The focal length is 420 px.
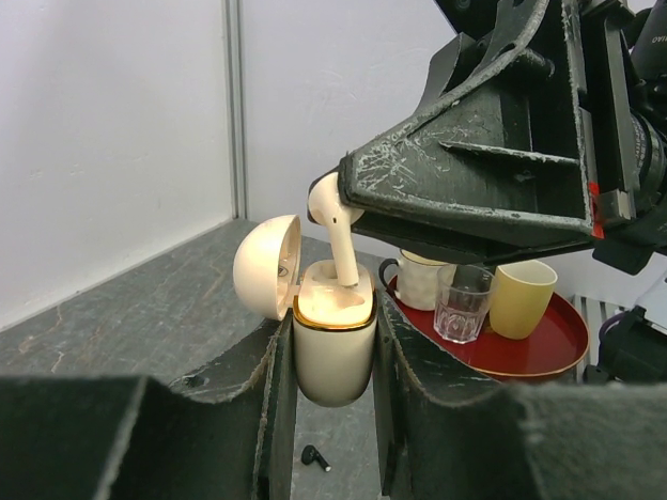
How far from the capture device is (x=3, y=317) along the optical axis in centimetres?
59.0

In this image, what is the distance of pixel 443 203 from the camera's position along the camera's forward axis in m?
0.118

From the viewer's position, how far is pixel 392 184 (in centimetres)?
11.2

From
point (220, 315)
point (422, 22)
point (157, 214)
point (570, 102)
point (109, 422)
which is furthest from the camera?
point (157, 214)

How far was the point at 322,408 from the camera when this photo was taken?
18.78 inches

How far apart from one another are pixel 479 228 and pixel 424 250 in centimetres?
2.9

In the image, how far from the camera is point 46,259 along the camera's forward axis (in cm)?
63.3

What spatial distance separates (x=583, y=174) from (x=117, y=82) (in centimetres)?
71.8

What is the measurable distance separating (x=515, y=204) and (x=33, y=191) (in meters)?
0.668

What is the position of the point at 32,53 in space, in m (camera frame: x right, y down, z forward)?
(-0.392, -0.256, 0.550)

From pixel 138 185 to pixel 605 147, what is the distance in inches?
29.45

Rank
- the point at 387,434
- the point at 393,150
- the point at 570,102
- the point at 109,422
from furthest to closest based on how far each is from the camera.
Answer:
the point at 570,102 → the point at 393,150 → the point at 387,434 → the point at 109,422

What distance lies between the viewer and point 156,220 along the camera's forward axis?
80.0 cm

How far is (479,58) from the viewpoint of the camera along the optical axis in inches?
7.13

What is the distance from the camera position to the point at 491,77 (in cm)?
13.5

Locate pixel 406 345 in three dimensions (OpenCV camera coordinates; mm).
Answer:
(17, 22, 98)

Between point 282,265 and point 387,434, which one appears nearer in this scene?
point 387,434

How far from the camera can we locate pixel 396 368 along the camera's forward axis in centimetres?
8.6

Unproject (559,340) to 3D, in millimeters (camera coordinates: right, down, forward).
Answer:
(333, 133, 605)

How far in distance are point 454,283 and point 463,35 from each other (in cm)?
47.7

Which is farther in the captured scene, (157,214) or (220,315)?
(157,214)

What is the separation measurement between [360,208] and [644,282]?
0.762 meters

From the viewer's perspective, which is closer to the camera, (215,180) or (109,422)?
(109,422)
